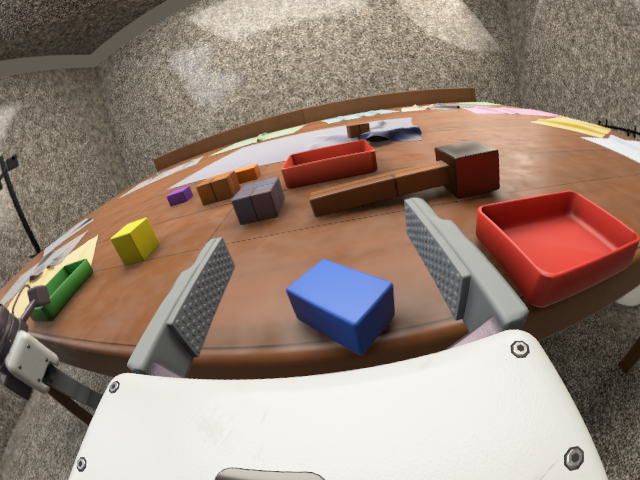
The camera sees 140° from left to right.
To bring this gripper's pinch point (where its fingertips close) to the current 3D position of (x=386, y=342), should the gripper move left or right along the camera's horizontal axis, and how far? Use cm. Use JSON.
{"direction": "right", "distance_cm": 3.8}

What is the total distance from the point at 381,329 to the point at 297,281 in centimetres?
5.3

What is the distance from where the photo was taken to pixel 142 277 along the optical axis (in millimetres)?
249

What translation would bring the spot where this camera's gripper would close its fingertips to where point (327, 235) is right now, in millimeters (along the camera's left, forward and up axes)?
(-10, 91, 1)

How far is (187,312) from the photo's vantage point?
0.10 metres

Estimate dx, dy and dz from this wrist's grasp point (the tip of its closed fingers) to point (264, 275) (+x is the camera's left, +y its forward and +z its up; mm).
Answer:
(41, 57, -31)

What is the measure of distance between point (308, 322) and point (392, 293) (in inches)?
1.97

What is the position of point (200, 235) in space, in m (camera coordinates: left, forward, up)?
(0.153, 0.311, 0.006)

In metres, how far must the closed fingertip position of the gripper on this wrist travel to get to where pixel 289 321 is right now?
0.06

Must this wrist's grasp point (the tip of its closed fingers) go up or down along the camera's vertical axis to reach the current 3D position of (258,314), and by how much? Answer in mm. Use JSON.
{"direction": "down", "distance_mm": 52}

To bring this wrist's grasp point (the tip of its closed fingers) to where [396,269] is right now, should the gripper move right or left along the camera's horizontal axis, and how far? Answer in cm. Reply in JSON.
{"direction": "right", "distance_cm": 5.6}

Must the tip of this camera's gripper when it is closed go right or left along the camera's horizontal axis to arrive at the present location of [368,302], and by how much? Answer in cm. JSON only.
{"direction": "right", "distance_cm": 2.6}

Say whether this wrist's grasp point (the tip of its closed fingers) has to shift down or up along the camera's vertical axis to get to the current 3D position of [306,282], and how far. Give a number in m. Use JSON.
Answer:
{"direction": "down", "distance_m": 0.026}

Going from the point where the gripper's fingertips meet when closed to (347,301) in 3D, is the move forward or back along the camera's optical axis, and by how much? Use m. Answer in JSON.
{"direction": "back", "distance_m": 0.024}

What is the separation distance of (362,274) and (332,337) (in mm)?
37

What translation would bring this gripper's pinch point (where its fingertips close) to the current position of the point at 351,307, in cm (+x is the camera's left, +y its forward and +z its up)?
(-1.8, -2.8, -3.4)

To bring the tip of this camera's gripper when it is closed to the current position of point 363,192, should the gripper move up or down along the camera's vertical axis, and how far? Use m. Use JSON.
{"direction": "up", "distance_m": 0.045}

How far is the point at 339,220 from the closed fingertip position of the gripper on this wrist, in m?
0.12

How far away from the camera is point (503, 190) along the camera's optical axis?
237 millimetres

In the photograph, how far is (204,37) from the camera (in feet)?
5.47
